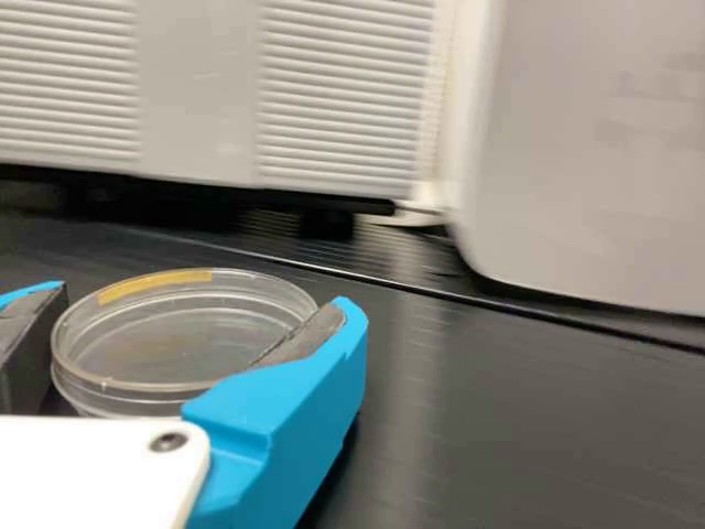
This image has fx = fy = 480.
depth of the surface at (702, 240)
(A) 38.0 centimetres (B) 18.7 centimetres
B
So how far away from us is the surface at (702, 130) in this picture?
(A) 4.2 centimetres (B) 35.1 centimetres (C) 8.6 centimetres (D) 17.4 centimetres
D
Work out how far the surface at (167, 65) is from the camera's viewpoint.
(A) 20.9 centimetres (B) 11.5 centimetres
A
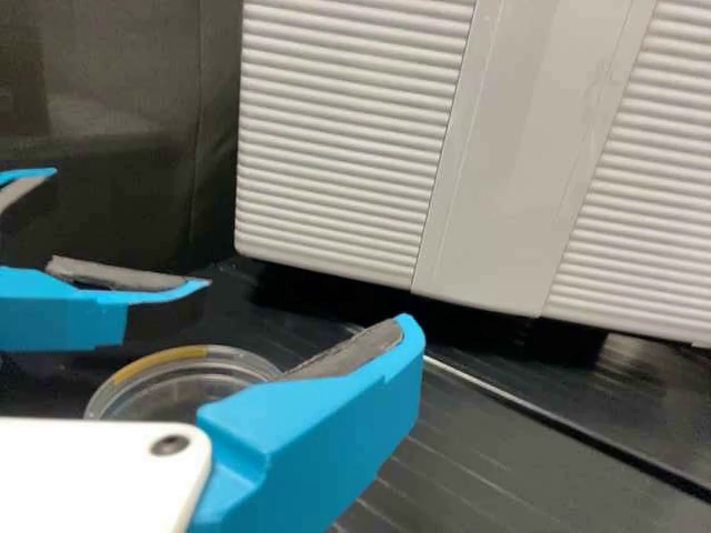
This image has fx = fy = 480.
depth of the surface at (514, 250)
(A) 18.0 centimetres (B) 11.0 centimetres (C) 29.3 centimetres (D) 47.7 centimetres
C
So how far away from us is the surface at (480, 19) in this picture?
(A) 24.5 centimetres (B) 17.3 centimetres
A
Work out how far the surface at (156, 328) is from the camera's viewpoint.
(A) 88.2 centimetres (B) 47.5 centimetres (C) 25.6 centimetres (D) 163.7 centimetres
C
